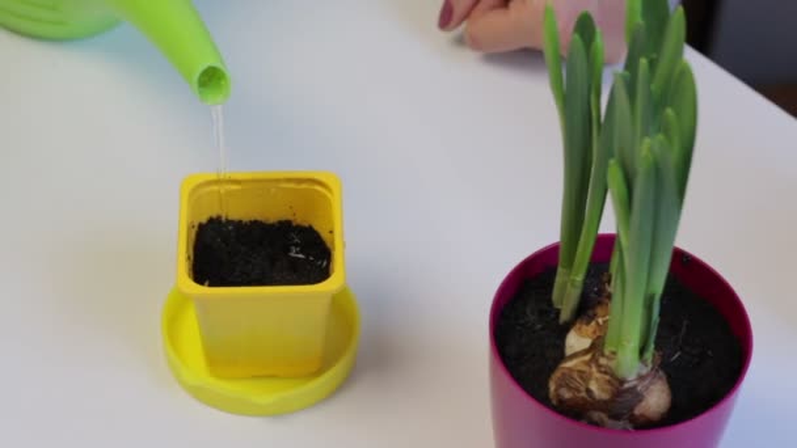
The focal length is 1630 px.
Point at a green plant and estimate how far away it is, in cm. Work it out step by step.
Location: (578, 153)
Edges: (568, 321), (581, 15)
Size in the image = √((581 - 568)² + (321 - 15)²) = 306 px
Real size ≈ 13.3 cm
Depth = focal length · real size / size in the image = 1630 · 13.3 / 306 = 70.8 cm
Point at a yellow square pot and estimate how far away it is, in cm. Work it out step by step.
Location: (266, 308)
Edges: (261, 373), (264, 172)
Size in the image = √((264 - 261)² + (373 - 172)²) = 201 px
Real size ≈ 10.4 cm
Depth = focal length · real size / size in the image = 1630 · 10.4 / 201 = 84.3 cm
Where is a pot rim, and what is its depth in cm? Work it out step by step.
Location: (599, 430)
Edges: (489, 336), (751, 351)
Size in the image = √((751 - 489)² + (351 - 336)²) = 262 px
Real size ≈ 12.0 cm
Depth = focal length · real size / size in the image = 1630 · 12.0 / 262 = 74.7 cm
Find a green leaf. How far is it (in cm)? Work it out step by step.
Location: (594, 187)
Edges: (568, 321), (599, 36)
Size in the image = √((599 - 568)² + (321 - 36)²) = 287 px
Real size ≈ 12.6 cm
Depth = focal length · real size / size in the image = 1630 · 12.6 / 287 = 71.6 cm
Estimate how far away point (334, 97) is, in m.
1.05
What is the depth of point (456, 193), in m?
0.97
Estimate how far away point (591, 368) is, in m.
0.72
